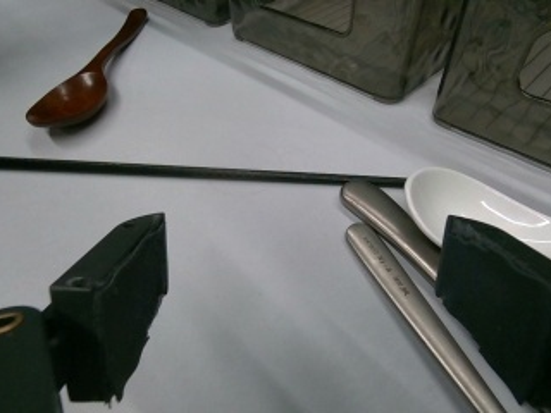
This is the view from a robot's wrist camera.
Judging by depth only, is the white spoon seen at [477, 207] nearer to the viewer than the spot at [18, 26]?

Yes.

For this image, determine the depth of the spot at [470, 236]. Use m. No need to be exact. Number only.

0.08

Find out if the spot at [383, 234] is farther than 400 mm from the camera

No.

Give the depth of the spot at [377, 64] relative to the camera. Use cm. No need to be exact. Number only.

21

